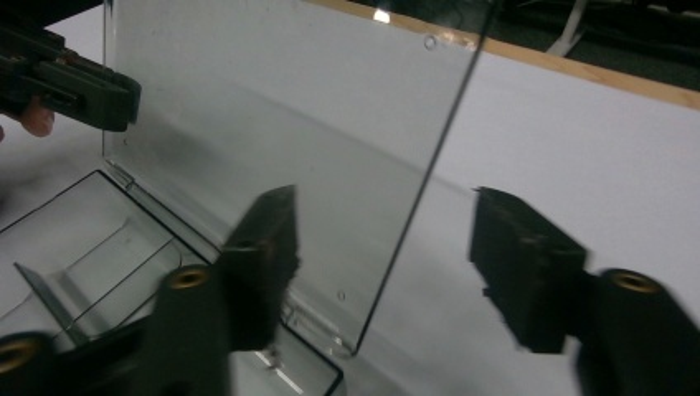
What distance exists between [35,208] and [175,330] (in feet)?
0.900

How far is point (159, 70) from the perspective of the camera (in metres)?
0.180

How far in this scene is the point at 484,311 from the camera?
7.27 inches

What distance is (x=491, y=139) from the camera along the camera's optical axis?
0.865 feet

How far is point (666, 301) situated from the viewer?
61 mm

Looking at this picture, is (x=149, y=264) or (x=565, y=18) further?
(x=565, y=18)

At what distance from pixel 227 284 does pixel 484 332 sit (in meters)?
0.148

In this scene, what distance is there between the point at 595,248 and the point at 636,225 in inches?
1.29

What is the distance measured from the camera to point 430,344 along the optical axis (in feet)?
0.578

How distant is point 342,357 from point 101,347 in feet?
0.420

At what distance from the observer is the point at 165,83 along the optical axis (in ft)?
0.589

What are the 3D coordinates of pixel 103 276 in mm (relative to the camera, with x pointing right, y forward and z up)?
(-146, 211, -47)

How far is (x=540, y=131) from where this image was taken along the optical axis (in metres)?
0.266

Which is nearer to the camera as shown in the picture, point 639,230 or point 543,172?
point 639,230

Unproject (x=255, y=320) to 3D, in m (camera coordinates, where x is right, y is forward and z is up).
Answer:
(-0.020, 0.075, -0.026)

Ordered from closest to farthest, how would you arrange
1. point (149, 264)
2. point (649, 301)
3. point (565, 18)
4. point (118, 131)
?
point (649, 301)
point (118, 131)
point (149, 264)
point (565, 18)

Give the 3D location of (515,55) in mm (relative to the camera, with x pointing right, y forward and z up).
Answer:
(158, 338, 135)

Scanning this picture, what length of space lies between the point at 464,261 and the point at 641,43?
1.676 metres

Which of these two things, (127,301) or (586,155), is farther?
(586,155)

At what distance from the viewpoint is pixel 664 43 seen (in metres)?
1.337

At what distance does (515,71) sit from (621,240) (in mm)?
175

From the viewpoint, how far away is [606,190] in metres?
0.227

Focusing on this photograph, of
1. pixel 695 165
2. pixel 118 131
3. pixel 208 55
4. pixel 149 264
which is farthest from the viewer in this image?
pixel 695 165
